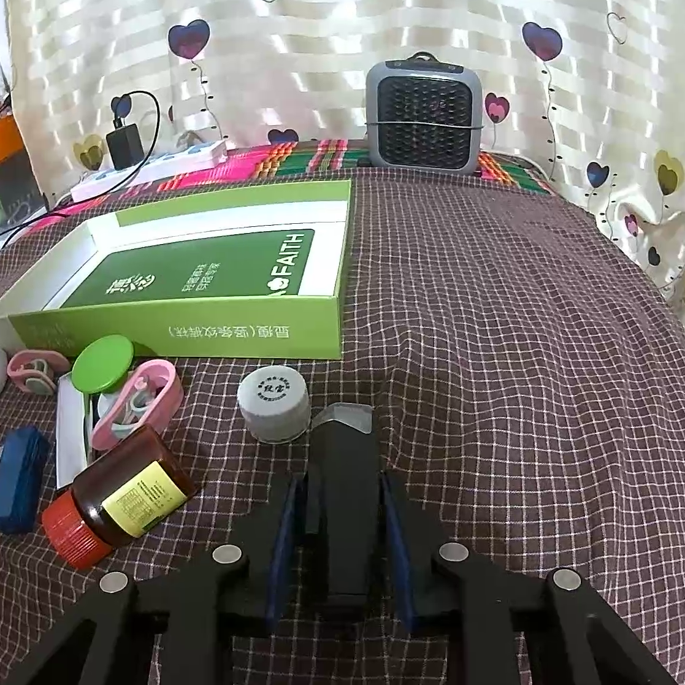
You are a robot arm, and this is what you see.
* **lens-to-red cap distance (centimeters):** 10
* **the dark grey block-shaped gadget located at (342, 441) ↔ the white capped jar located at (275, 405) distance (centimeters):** 3
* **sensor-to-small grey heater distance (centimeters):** 29
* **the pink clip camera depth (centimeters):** 15
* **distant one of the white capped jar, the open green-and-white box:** open green-and-white box
